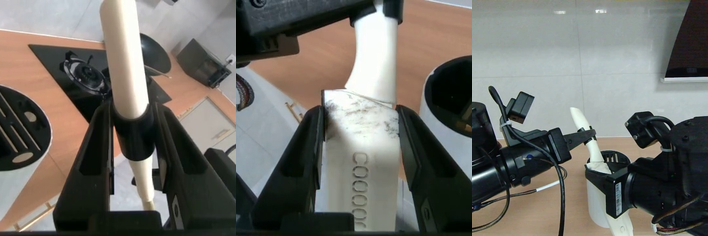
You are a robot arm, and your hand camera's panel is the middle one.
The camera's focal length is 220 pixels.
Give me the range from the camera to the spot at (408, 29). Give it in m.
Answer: 0.740 m.
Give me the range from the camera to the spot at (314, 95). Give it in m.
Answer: 0.649 m.
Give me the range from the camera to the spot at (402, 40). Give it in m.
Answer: 0.704 m.
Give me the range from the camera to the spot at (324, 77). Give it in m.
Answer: 0.686 m.
